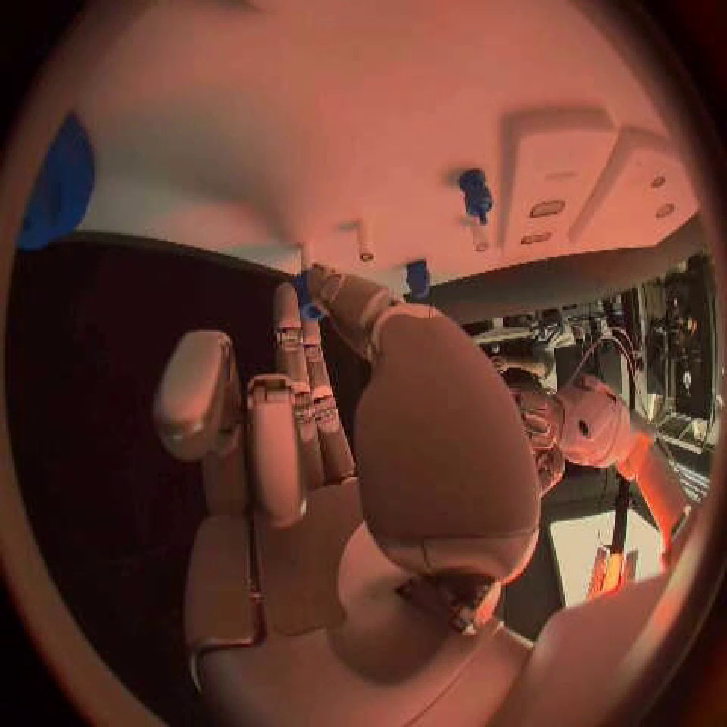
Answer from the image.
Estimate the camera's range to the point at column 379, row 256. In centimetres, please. 15.7
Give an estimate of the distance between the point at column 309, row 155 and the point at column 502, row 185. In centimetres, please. 9.7
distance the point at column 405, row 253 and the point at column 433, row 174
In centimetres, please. 7.6
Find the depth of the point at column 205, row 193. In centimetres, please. 6.5
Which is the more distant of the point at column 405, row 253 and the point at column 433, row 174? point at column 405, row 253
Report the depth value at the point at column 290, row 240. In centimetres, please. 11.8
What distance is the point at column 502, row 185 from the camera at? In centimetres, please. 7.7
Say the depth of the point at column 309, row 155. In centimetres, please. 6.4
